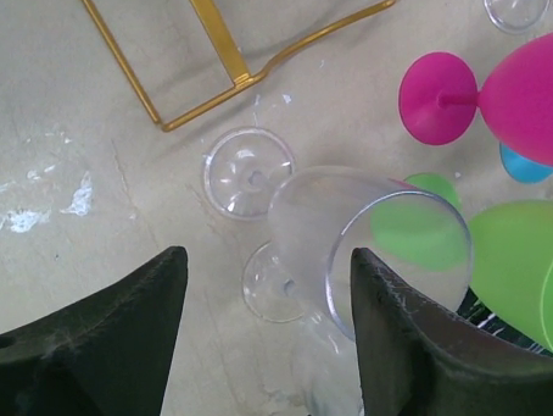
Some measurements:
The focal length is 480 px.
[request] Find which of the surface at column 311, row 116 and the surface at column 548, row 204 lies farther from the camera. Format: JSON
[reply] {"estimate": "surface at column 311, row 116"}
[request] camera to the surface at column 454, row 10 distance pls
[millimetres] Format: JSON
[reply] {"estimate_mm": 365}
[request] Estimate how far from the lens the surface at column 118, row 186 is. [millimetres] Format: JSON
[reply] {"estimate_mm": 322}
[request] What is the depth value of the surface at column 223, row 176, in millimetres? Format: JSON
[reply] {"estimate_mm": 340}
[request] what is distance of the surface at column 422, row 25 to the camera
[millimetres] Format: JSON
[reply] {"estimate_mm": 360}
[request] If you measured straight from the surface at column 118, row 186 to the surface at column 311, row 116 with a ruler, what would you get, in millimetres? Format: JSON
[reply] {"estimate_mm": 145}
